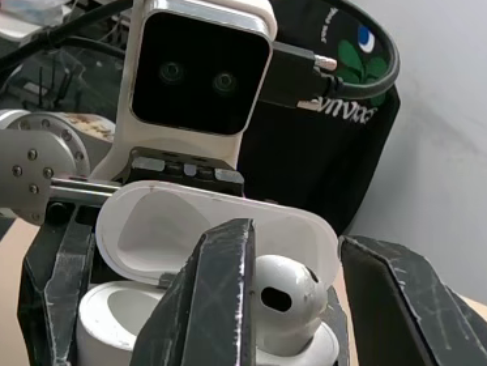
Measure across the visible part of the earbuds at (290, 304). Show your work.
Physical size ≈ 2.0 cm
Edges: (289, 356), (292, 261)
Size in the image = √((292 - 289)² + (356 - 261)²) = 95 px
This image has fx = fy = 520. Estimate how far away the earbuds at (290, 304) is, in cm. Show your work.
Depth = focal length · physical size / size in the image = 520 · 2.0 / 95 = 10.9 cm
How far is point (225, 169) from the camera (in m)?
0.189
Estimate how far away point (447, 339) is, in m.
0.065
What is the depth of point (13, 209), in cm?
27.3
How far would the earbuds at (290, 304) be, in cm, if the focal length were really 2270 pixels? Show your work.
Depth = focal length · physical size / size in the image = 2270 · 2.0 / 95 = 47.8 cm
